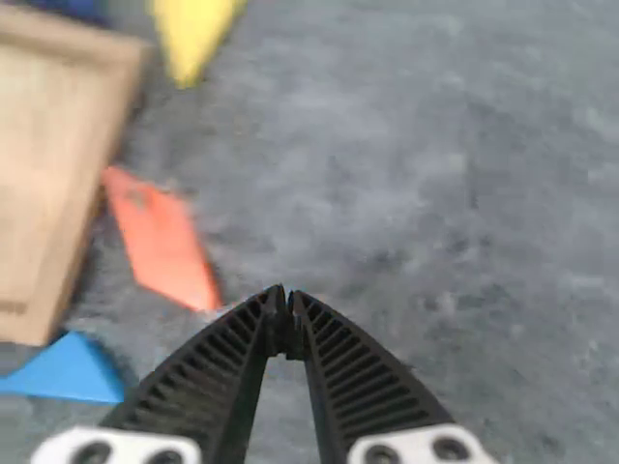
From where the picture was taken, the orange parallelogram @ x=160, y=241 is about 0.17 m away.
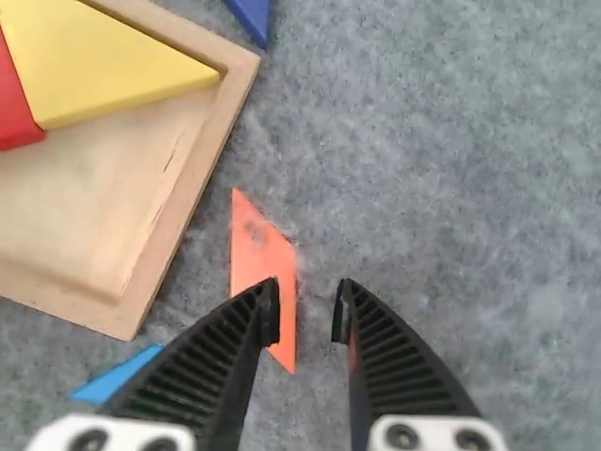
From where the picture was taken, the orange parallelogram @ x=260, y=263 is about 0.16 m away.
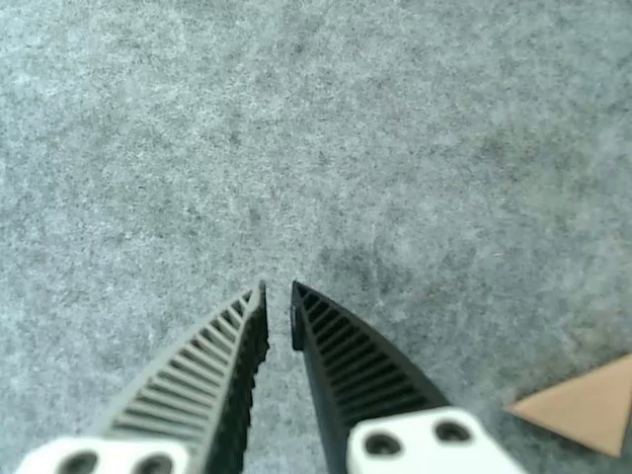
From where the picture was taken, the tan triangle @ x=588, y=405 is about 0.14 m away.
